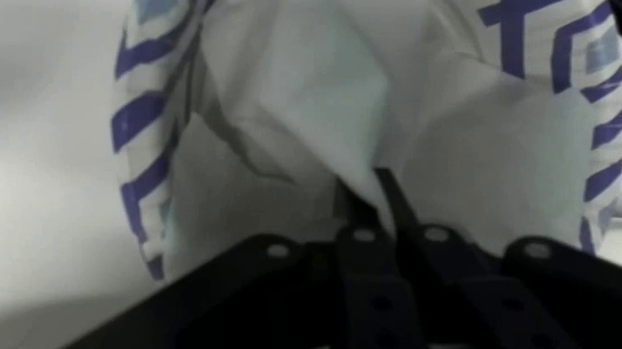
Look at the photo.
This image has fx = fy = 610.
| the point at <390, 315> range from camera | 0.10 meters |
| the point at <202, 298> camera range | 0.11 meters |
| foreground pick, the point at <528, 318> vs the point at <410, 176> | The point at <528, 318> |
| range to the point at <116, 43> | 0.16 meters |
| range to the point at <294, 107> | 0.15 meters |
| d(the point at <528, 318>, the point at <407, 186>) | 0.07 meters |
